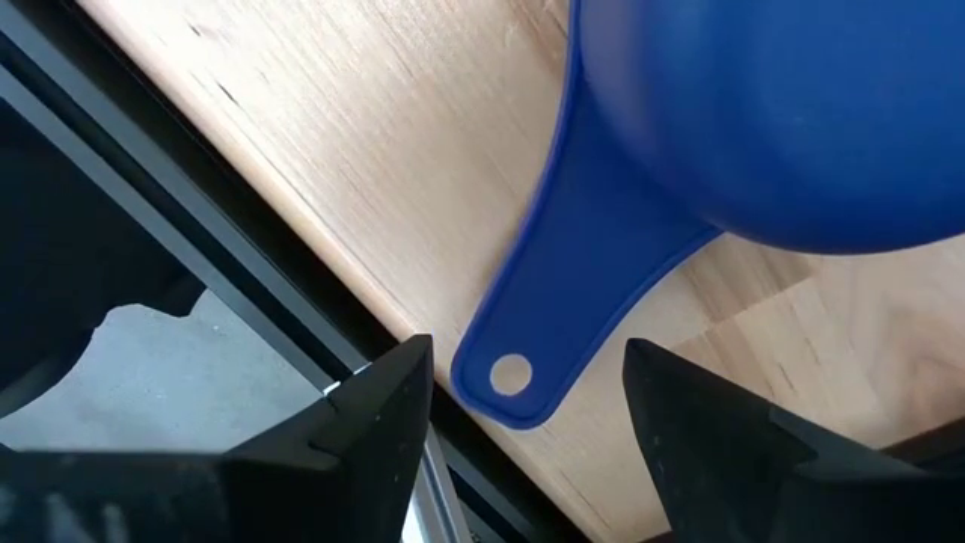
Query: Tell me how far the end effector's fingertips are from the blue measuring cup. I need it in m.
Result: 0.066
